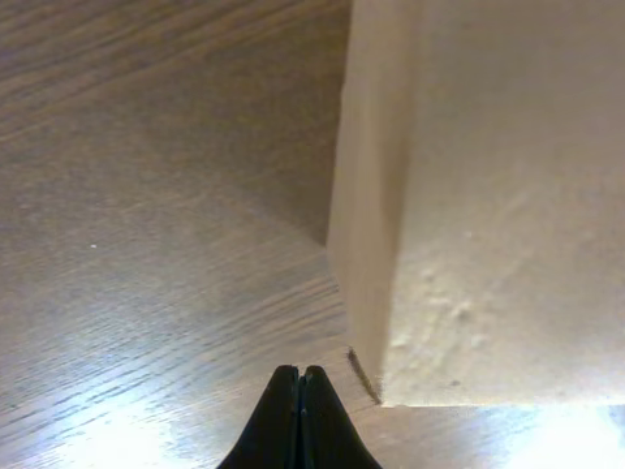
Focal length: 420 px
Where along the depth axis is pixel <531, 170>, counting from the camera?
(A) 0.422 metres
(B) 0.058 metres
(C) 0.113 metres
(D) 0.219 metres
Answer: (C) 0.113 metres
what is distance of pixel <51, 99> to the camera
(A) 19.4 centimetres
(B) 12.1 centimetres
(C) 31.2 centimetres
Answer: (A) 19.4 centimetres
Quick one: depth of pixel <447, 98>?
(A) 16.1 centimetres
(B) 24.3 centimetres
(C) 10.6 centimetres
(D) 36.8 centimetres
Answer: (C) 10.6 centimetres
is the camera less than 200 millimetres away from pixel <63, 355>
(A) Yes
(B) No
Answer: (B) No
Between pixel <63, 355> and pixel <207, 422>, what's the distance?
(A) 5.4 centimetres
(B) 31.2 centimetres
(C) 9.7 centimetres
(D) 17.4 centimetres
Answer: (C) 9.7 centimetres
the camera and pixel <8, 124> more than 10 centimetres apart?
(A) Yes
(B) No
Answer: (A) Yes
